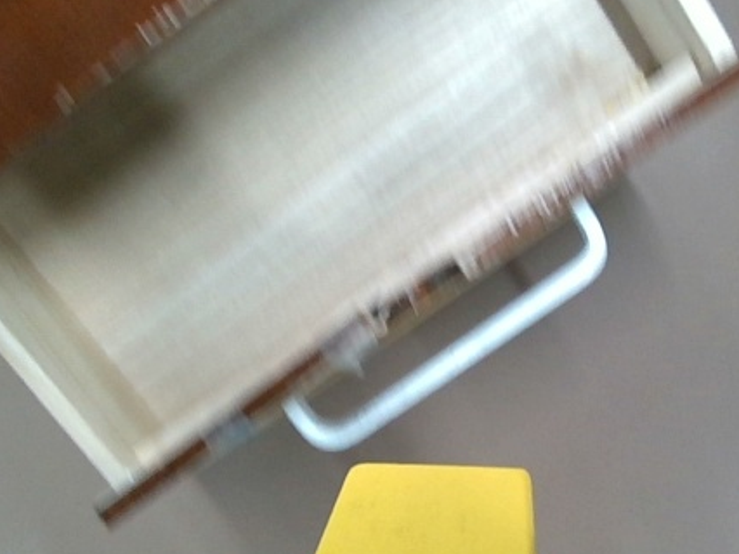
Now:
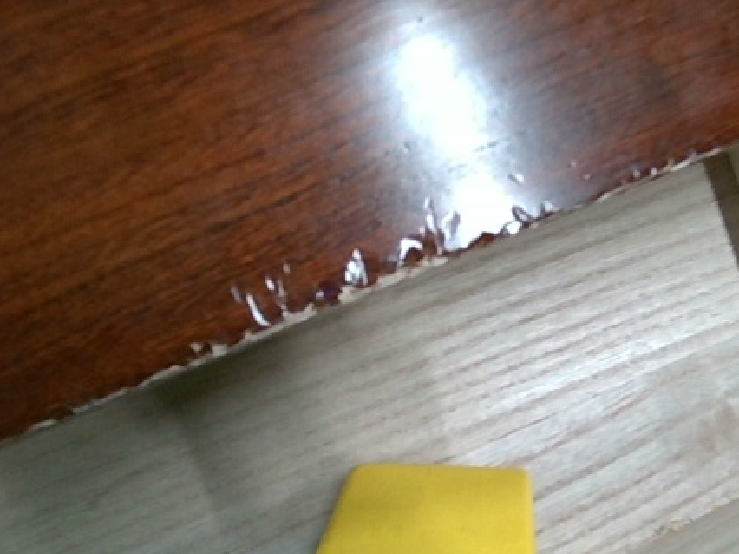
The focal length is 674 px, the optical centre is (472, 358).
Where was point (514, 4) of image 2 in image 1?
out of view
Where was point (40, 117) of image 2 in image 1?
out of view
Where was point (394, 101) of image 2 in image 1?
out of view
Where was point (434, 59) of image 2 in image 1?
out of view
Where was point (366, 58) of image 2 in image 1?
out of view
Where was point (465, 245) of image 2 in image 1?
out of view
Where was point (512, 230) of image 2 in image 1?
out of view
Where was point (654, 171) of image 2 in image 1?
out of view
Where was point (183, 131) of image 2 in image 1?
out of view
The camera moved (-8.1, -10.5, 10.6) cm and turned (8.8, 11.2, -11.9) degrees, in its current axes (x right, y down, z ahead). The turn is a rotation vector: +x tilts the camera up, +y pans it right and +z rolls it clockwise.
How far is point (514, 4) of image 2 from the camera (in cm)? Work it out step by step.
Same point in image 1: out of view, so can't triangulate
Depth by eye ~ 12.6 cm
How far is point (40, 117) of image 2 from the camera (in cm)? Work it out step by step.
Same point in image 1: out of view, so can't triangulate
Depth by eye ~ 11.2 cm
